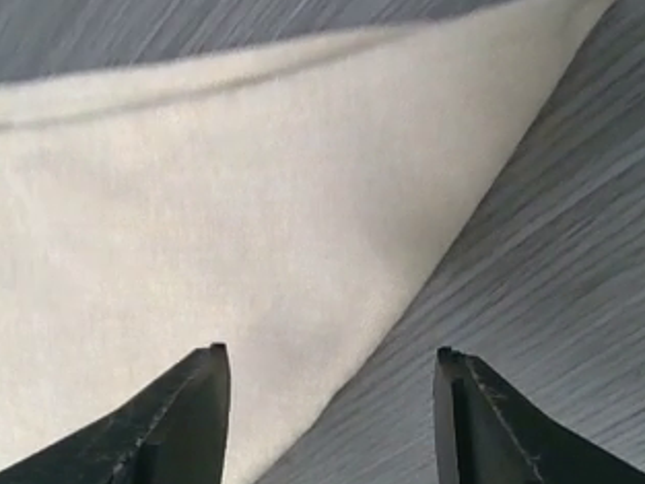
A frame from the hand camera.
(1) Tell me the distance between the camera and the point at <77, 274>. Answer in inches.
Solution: 11.8
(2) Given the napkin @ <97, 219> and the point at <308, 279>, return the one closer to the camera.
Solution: point at <308, 279>
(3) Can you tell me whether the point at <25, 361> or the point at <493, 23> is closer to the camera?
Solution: point at <493, 23>
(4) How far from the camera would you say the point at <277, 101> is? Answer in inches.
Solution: 9.4
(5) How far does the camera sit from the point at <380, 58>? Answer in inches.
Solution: 8.7
